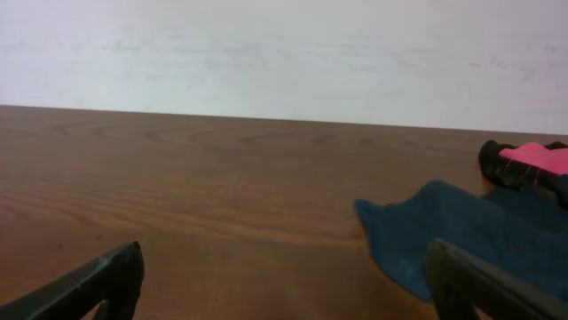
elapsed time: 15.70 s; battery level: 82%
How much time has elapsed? The elapsed time is 15.70 s.
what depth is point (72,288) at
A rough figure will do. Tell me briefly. Its depth is about 0.06 m.
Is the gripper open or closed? Wide open
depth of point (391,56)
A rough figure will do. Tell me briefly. Estimated at 0.53 m.
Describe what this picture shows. A brown wood-grain table against a pale wall, with a dark blue cloth and a black and pink item on the right, and dark gripper fingers at the lower corners.
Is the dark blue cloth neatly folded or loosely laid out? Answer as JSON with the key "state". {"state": "loosely laid out"}
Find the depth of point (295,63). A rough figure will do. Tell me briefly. That's 0.55 m.
